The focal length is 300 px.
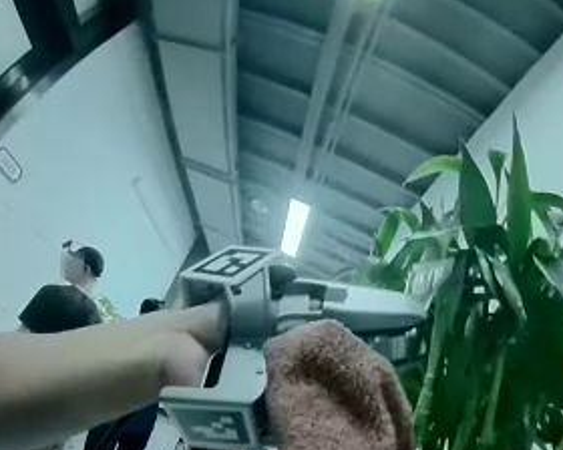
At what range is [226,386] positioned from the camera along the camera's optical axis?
145 millimetres

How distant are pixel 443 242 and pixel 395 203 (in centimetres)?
272.8

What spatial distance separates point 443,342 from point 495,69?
6.830 ft

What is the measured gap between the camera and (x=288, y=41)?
2.192 m

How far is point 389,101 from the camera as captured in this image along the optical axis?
220.6 cm

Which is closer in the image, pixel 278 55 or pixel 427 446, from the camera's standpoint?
pixel 427 446

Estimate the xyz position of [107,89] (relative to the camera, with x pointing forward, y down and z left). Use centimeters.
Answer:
(232.4, -110.2, 135.4)

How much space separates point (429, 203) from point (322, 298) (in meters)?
2.477

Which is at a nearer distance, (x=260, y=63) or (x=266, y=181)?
(x=260, y=63)

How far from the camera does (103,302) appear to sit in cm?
274.0

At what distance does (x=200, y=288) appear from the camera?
24.0 centimetres

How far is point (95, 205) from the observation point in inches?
104.39

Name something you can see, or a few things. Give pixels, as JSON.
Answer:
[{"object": "brown terry cloth", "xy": [336, 446]}]

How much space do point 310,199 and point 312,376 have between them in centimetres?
336.4

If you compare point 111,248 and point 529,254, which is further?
point 111,248

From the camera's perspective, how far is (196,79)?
7.568 ft

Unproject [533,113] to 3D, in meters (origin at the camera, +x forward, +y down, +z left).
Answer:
(1.224, -0.644, -1.193)

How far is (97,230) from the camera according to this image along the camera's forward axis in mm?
2759
